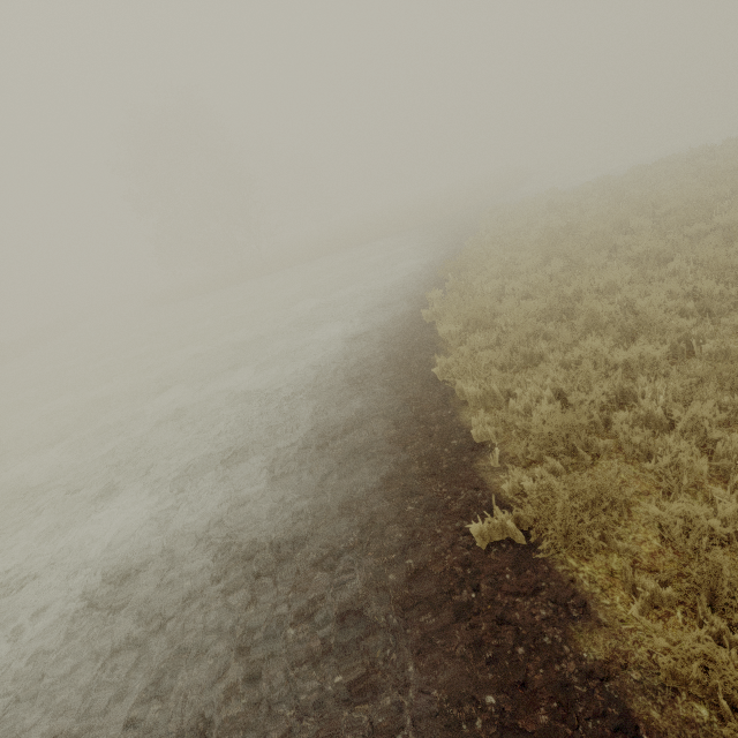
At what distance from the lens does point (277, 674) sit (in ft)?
10.4

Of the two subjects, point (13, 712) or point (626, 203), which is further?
point (626, 203)

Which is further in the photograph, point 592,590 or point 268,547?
point 268,547

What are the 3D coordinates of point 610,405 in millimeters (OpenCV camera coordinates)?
(2880, 433, 4398)

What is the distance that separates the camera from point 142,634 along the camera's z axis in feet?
13.0

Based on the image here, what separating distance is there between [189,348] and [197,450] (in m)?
10.1

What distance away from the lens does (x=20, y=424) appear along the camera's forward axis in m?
13.7

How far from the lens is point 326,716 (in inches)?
110

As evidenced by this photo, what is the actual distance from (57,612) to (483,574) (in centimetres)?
528

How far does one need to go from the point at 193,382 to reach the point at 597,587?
11265 mm

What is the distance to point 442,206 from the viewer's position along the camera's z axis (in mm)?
29672

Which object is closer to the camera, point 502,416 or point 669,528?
point 669,528

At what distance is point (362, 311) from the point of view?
39.8ft

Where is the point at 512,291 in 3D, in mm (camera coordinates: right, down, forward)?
(3313, -1796, 8516)

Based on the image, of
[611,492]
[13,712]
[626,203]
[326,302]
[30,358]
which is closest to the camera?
[611,492]

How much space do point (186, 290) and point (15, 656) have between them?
34.5 meters

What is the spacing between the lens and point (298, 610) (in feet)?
11.9

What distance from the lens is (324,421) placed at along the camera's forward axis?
6645 mm

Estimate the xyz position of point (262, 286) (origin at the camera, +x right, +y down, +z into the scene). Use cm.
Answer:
(-743, -574, 2570)

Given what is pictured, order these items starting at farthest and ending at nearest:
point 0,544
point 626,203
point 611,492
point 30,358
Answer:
point 30,358
point 626,203
point 0,544
point 611,492
